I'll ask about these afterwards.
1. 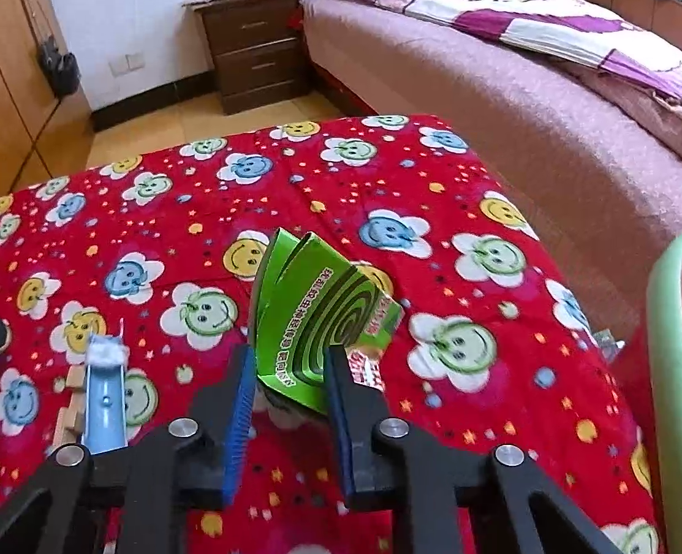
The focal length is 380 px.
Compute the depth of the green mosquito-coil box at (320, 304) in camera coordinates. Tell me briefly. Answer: Maybe 0.123m.
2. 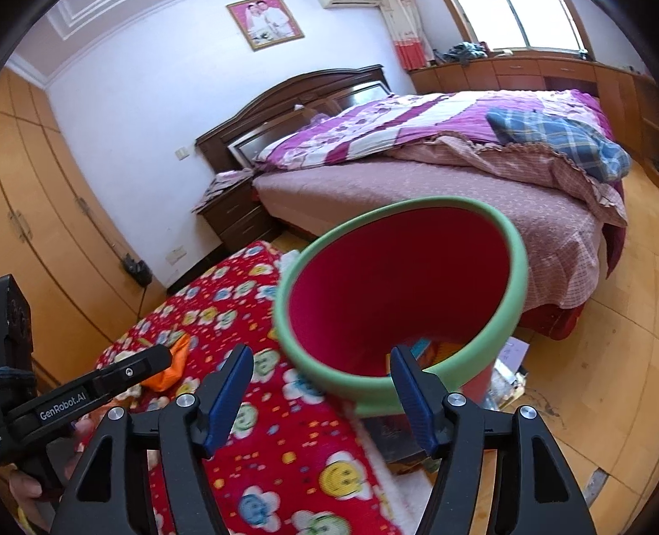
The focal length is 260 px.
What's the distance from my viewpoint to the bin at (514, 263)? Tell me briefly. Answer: About 0.159m from the camera.
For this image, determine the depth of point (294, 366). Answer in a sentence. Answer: The camera is 0.209m from point (294, 366).
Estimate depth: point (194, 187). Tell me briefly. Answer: Roughly 1.788m from the viewpoint.
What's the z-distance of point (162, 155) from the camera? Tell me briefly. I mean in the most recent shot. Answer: About 1.566m from the camera.
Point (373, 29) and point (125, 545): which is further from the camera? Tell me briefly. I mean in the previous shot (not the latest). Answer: Point (373, 29), I'd say.
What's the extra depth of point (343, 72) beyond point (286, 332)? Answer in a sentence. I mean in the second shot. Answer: It's 1.839m farther away.
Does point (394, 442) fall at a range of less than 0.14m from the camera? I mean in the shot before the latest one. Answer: yes
